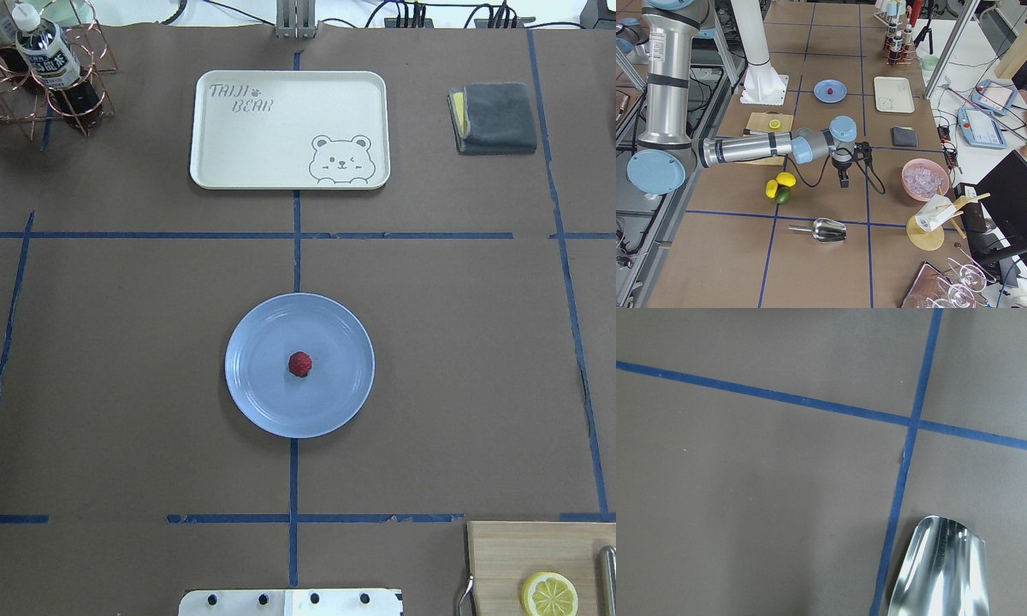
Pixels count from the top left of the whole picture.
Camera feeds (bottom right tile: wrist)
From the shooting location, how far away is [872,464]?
324mm

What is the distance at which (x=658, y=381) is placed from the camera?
334mm

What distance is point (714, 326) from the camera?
1.091 feet

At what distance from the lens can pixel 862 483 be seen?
32.4 cm

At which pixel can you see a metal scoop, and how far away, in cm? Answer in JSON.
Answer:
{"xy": [940, 571], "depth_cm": 30.1}

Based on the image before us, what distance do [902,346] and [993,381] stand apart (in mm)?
106

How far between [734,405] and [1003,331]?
1.000 feet

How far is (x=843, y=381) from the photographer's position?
32.6cm

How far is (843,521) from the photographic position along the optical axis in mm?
324

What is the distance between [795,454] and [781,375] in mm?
88

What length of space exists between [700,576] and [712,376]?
222 mm

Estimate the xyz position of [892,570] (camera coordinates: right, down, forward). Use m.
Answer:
(0.077, 0.118, 0.321)

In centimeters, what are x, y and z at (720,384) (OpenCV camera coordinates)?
(-11.3, -8.5, 33.1)

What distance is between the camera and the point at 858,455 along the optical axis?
0.325 meters

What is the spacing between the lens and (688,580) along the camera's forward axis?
0.328 m
